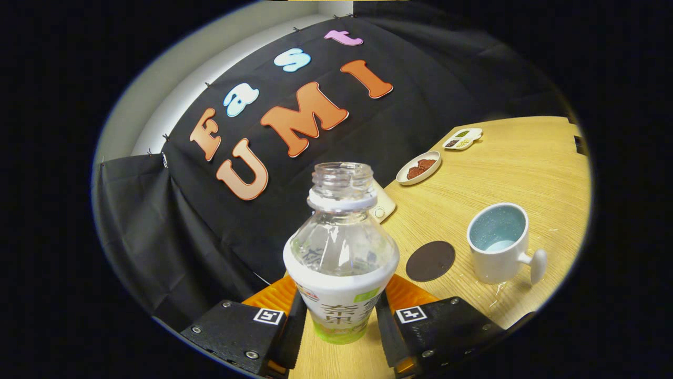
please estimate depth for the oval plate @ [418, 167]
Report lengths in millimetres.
~599 millimetres
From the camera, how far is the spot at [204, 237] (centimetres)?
~67.2 centimetres
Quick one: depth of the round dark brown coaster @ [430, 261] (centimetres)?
~24.5 centimetres
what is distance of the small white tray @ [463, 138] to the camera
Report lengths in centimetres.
~51.4 centimetres
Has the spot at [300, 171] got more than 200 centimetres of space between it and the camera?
no
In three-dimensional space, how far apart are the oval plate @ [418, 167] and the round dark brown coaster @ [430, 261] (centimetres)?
~45.6 centimetres
